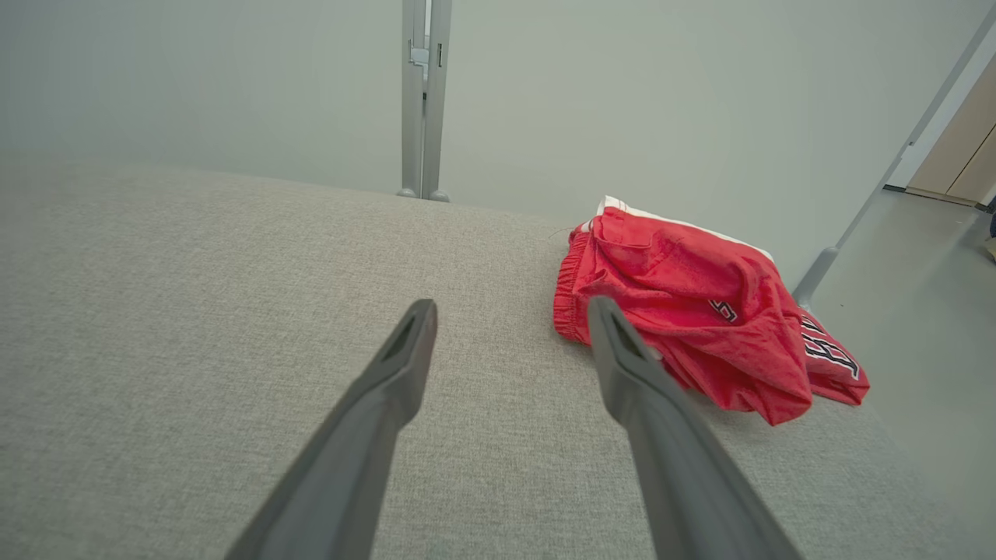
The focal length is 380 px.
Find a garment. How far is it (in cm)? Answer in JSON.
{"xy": [692, 311], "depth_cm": 22.9}
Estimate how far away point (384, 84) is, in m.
0.647
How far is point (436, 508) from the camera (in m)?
0.171
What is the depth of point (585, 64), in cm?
64.8
